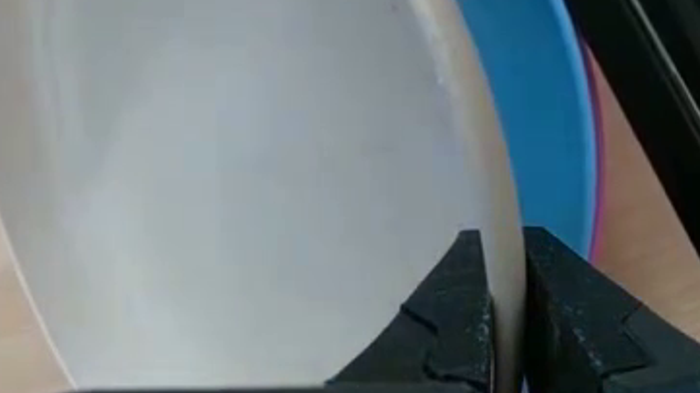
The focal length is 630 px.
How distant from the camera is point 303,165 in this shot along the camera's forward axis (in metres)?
0.15

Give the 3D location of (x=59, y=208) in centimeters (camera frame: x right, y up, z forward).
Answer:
(-9.2, -0.3, 21.8)

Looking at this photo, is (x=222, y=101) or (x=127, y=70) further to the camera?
(x=127, y=70)

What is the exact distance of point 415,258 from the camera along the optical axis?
0.13 meters

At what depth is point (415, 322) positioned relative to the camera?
72mm

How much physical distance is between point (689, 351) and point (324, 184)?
0.311 ft

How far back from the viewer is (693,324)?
0.918 ft

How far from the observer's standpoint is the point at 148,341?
7.82 inches

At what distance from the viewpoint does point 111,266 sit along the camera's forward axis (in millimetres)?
210

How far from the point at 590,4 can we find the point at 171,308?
0.14 meters

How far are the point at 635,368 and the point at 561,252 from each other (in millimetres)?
33

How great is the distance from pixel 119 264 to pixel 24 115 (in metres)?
0.06

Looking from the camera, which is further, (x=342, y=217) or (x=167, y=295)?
(x=167, y=295)

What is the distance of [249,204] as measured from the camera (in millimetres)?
168

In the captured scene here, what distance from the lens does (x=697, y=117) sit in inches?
4.83

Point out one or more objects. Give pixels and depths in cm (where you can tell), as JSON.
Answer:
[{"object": "magenta plate", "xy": [588, 169], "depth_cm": 13.3}, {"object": "blue plate", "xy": [534, 14]}]

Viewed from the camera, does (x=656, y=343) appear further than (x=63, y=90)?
No

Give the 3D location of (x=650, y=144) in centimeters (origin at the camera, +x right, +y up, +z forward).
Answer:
(6.3, 1.1, 12.4)
